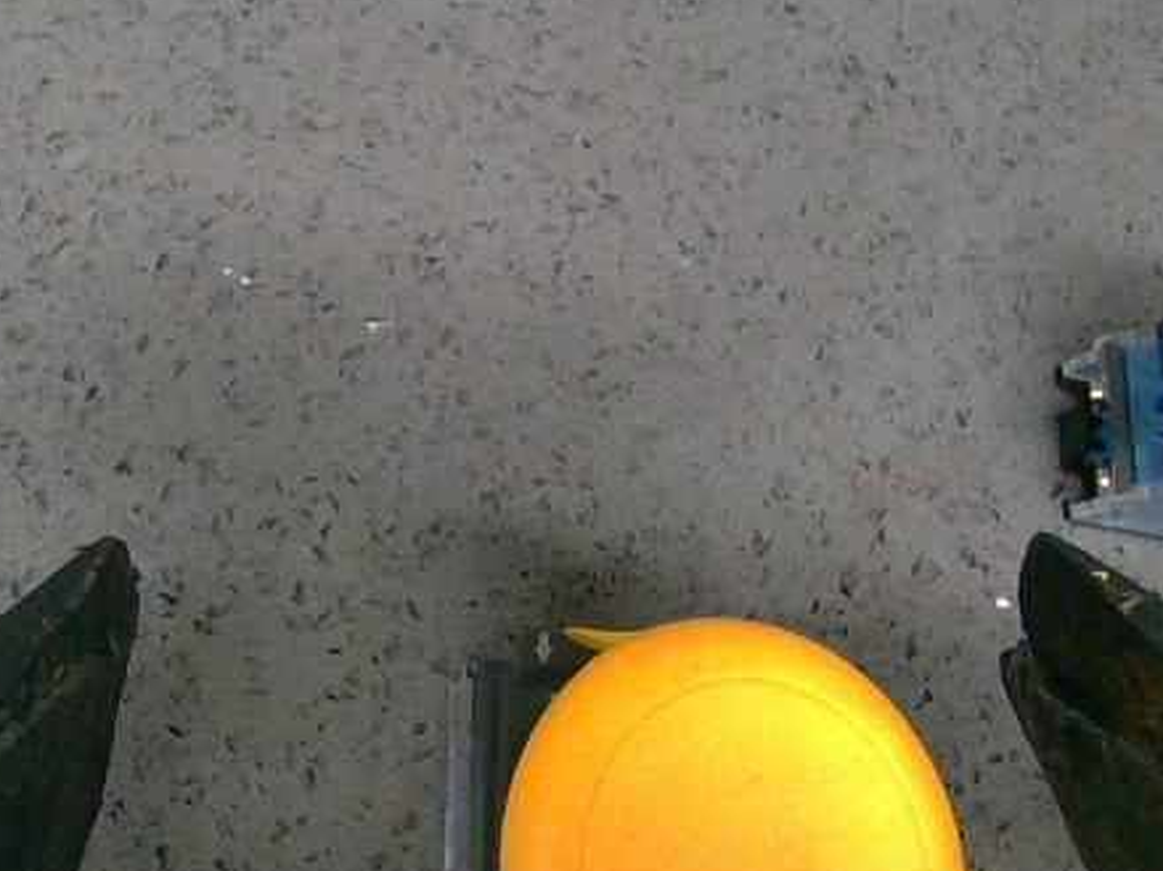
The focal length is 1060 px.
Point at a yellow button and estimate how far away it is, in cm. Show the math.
Position in the image: (721, 792)
Edge pixels: (512, 786), (941, 786)
Size in pixels = 941 - 512 = 429 px
Actual size: about 3.5 cm
Depth = focal length * actual size / size in pixels = 1060 * 3.5 / 429 = 8.6 cm
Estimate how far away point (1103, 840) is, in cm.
8.6
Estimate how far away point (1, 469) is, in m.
0.15
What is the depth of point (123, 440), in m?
0.16
